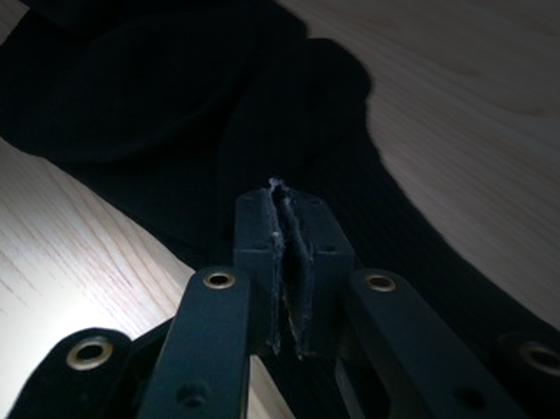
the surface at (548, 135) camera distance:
173 mm
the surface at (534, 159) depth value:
165 mm
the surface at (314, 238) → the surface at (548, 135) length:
151 mm
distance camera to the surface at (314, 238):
75 mm
